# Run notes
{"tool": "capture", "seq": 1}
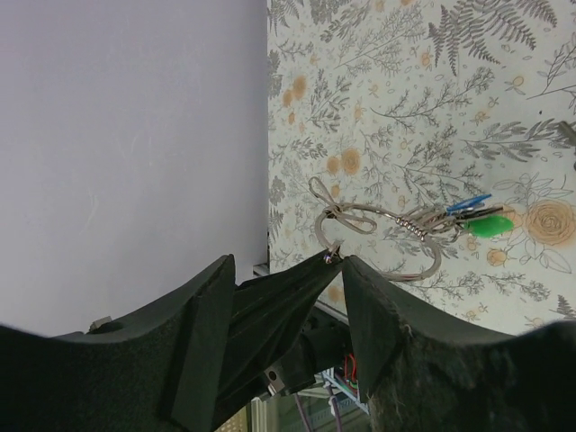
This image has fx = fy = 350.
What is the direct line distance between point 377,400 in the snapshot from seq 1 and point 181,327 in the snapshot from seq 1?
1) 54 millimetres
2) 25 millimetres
1
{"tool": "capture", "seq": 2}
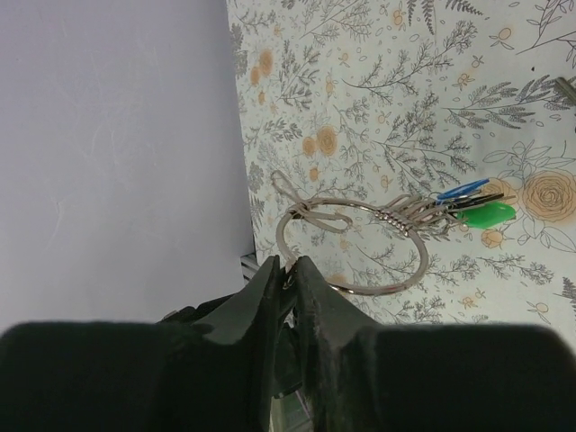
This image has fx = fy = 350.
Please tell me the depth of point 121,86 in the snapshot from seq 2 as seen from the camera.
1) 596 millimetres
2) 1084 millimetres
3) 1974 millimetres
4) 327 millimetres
1
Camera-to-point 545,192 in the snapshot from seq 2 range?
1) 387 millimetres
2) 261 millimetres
2
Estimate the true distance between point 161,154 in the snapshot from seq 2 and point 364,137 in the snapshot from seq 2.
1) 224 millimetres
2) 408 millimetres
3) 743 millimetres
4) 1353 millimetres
2
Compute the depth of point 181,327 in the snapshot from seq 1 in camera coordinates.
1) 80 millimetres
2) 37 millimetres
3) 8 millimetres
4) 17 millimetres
1
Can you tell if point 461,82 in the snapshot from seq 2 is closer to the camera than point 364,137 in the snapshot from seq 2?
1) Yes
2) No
1
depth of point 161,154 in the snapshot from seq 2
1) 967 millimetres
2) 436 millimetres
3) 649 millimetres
3
